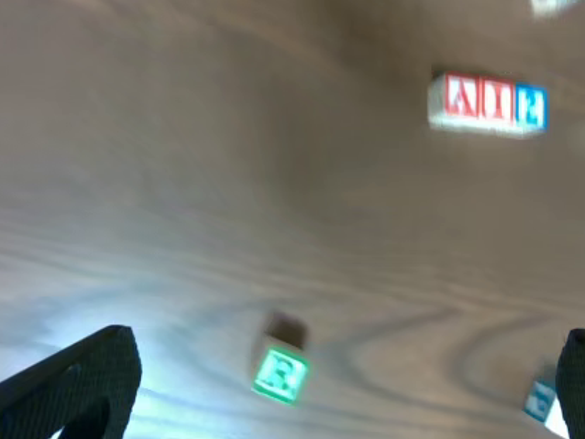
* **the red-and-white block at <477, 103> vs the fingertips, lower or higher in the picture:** Higher
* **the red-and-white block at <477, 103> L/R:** Right
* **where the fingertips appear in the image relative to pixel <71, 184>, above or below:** Below
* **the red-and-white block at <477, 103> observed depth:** 35cm
